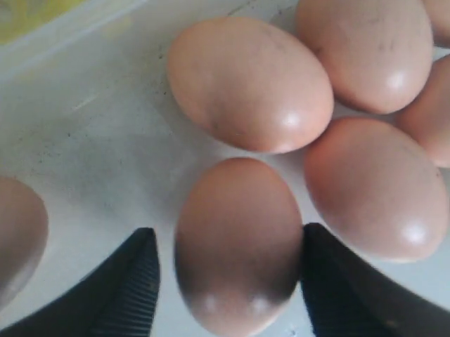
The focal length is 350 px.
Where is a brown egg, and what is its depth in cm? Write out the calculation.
Location: (240, 233)
Endpoints: (176, 247), (300, 247)
Size in pixels = 300 − 176 = 124 px
Real size ≈ 3.7 cm
Depth = focal length × real size ÷ size in pixels = 350 × 3.7 ÷ 124 = 10.4 cm
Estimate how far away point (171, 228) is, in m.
0.139
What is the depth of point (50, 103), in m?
0.123
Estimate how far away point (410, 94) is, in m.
0.121
